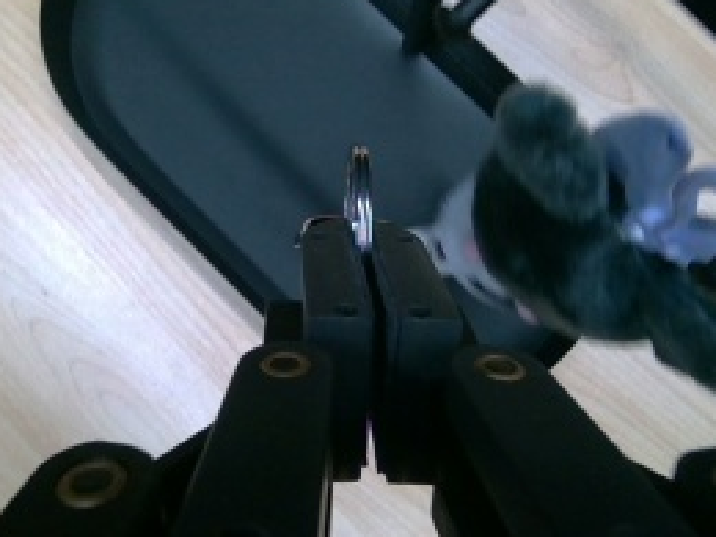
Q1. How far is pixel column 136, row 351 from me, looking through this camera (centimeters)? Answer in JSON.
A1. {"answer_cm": 29.5}

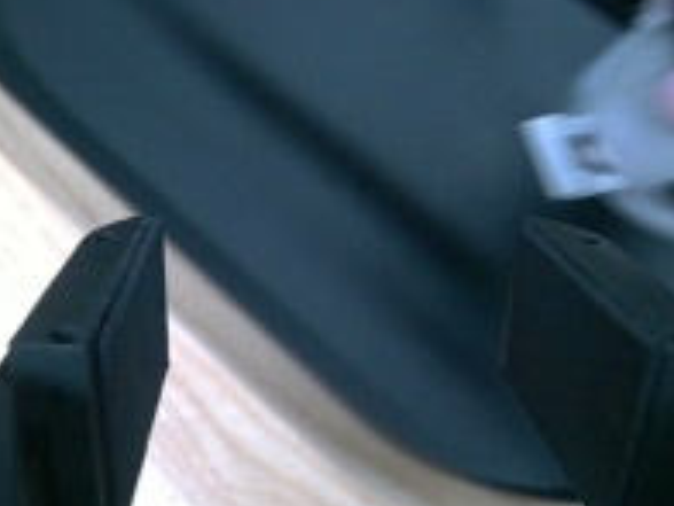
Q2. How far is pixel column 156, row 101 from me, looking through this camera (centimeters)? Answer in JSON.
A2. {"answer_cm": 22.9}

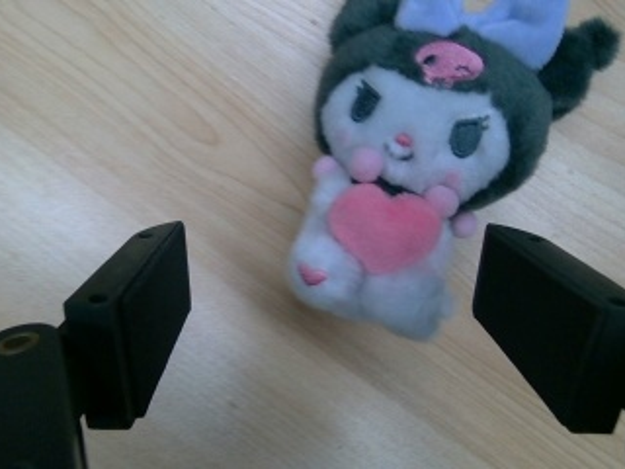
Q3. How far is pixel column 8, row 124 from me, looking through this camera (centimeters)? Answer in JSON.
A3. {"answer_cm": 16.2}

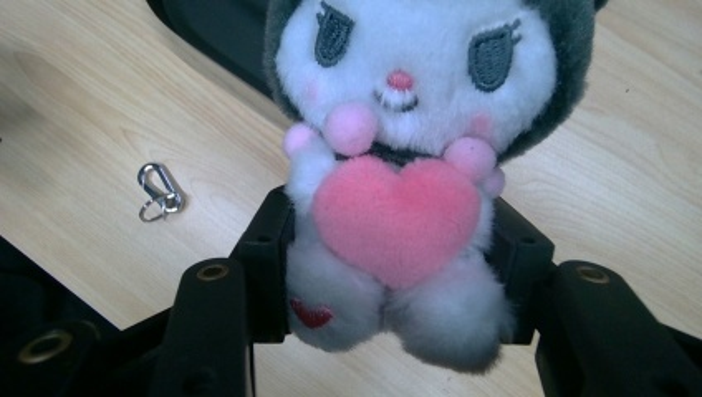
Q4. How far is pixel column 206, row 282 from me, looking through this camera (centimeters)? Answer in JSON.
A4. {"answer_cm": 6.5}

